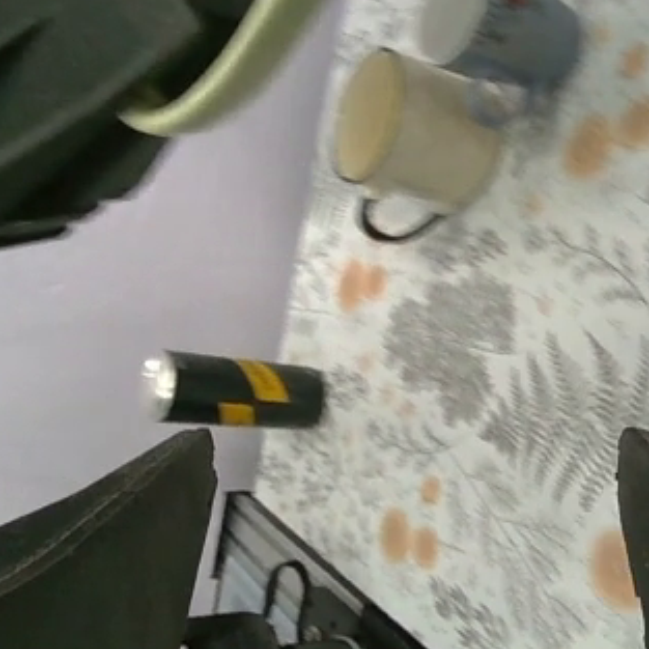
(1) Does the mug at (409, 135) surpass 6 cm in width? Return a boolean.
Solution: True
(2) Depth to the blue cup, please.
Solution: 44.2 cm.
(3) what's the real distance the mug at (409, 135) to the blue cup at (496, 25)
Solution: 8.9 cm.
